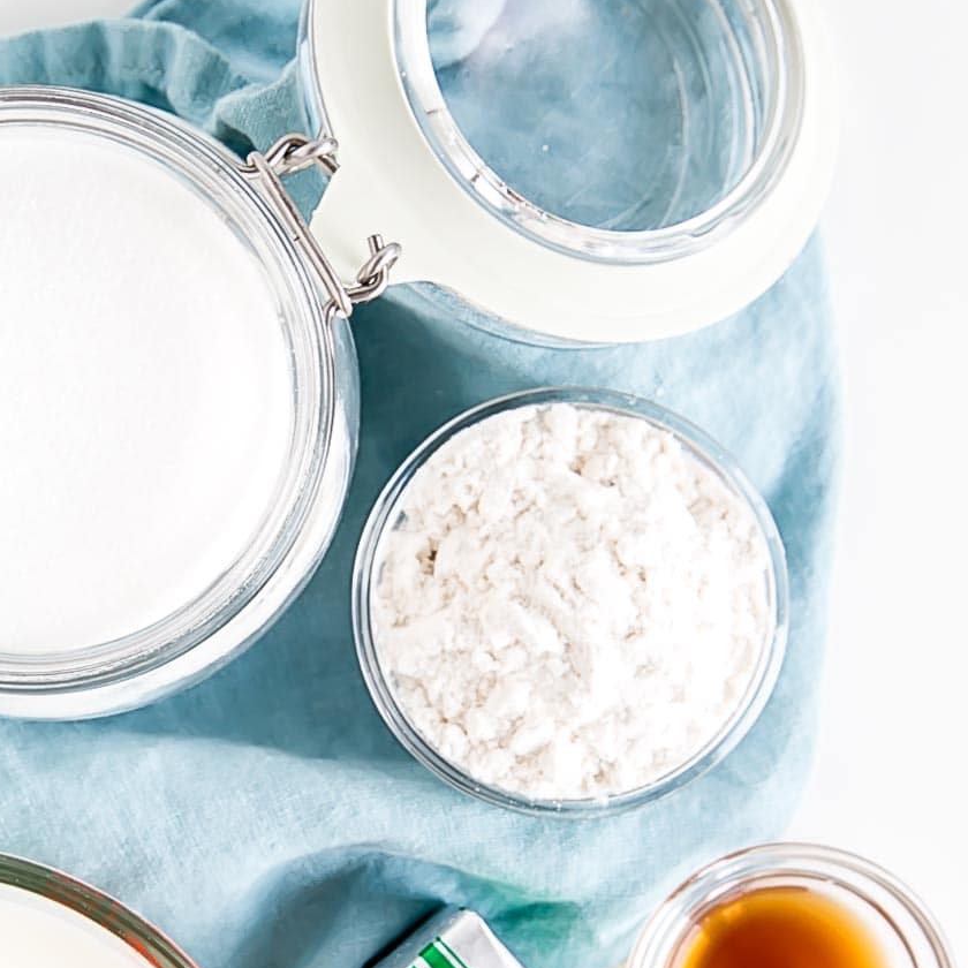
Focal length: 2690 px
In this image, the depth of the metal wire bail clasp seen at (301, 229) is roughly 17 in.
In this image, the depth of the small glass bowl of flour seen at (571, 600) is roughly 18 in.
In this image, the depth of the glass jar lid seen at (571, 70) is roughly 17 in.
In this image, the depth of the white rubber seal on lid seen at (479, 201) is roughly 16 in.
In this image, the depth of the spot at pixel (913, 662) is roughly 20 in.
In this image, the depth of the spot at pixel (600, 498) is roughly 18 in.
